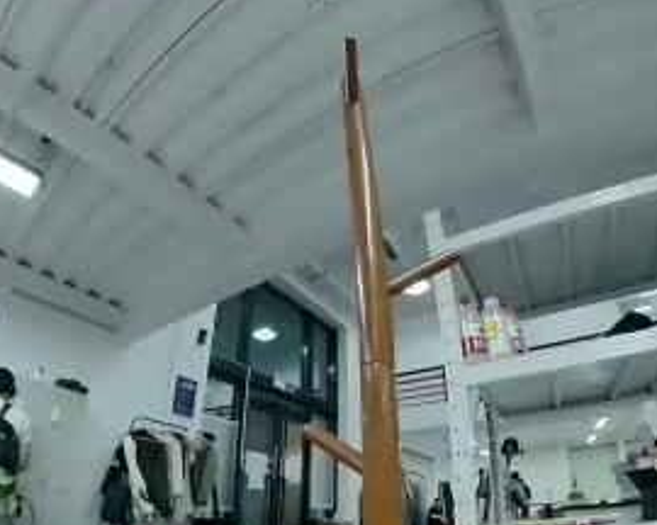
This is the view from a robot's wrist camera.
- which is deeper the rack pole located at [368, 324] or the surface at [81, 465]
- the surface at [81, 465]
